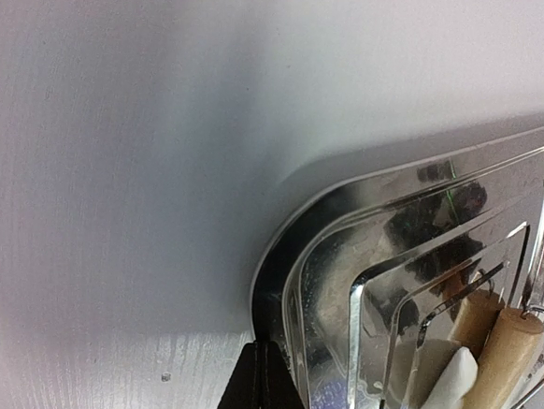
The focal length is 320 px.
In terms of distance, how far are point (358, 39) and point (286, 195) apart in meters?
0.054

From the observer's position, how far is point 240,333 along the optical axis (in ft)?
0.339

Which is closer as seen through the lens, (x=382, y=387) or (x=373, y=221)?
(x=373, y=221)

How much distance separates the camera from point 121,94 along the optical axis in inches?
2.78

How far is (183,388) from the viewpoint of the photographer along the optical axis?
10.3 centimetres

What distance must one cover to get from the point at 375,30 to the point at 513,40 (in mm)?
104

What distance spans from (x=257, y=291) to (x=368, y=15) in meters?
0.096

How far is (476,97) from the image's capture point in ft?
0.382

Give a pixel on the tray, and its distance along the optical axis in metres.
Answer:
(277,281), 0.100 metres

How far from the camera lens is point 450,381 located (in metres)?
0.170

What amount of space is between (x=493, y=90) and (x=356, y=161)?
9.0 centimetres

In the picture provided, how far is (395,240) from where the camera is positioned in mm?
114

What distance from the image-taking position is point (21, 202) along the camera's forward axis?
0.223 ft

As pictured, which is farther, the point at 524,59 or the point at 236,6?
the point at 524,59

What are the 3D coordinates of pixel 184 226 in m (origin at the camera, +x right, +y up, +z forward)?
(-0.024, -0.006, 0.087)

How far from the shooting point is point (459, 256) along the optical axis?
0.138 meters

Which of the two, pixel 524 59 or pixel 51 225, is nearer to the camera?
pixel 51 225

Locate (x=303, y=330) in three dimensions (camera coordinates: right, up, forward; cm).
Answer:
(1.1, -4.5, 10.8)
